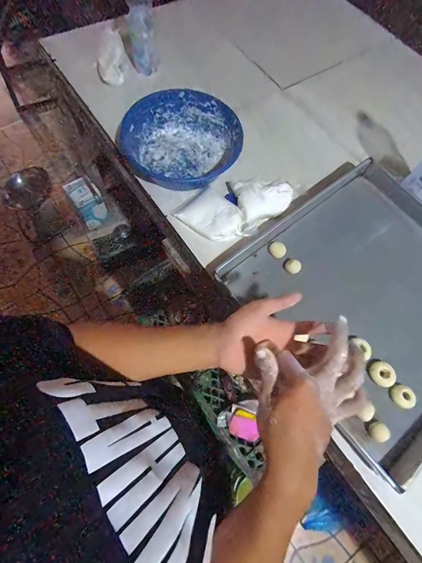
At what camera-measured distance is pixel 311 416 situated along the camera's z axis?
30.7 cm

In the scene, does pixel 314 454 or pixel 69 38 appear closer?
pixel 314 454

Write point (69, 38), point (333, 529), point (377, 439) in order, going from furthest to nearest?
point (333, 529)
point (69, 38)
point (377, 439)

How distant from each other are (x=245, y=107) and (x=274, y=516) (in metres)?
0.962

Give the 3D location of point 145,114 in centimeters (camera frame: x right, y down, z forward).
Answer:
(-15.4, -39.2, 68.2)

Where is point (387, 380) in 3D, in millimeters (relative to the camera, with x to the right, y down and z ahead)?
(320, 178, 526)

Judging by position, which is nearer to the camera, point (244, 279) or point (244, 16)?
point (244, 279)

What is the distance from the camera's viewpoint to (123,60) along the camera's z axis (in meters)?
0.742

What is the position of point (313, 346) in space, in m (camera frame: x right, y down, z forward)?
(0.140, 0.089, 0.397)

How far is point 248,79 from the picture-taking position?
83.6cm

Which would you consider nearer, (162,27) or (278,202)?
(278,202)

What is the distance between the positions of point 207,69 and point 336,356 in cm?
85.7

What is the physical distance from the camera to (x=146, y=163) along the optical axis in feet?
2.221

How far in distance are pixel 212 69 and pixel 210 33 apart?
3.20 inches

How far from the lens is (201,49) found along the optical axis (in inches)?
30.86

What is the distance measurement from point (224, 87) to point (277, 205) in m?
0.489

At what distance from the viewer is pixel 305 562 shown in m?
1.141

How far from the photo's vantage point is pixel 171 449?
35.1 centimetres

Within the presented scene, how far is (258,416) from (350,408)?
10.8 cm

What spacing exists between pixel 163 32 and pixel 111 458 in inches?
35.23

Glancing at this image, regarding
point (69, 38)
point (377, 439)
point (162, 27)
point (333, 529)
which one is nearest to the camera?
point (377, 439)

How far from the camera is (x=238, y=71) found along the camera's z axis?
0.829 m

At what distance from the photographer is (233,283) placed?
59.3cm
